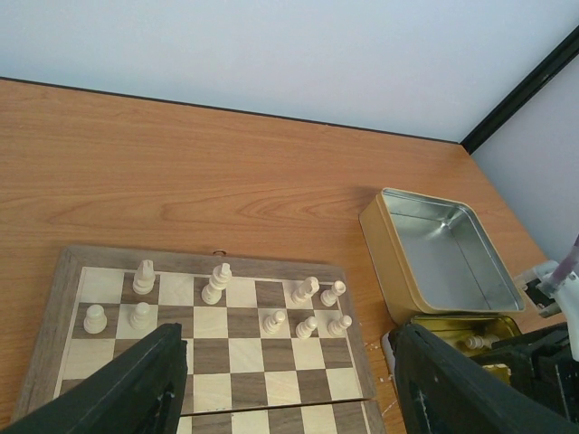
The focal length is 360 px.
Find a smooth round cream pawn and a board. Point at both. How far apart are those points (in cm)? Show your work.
Smooth round cream pawn: at (95, 320), depth ≈ 26.4 cm
Board: at (242, 368), depth ≈ 30.2 cm
Gap in the image plane ≈ 11.8 cm
Depth gap = 30.2 − 26.4 = 3.8 cm
Straight-line distance = √(gap in the image plane² + depth gap²) = √(11.8² + 3.8²) = 12.4 cm
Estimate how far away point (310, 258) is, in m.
0.441
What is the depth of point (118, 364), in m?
0.068
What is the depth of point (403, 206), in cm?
54.0
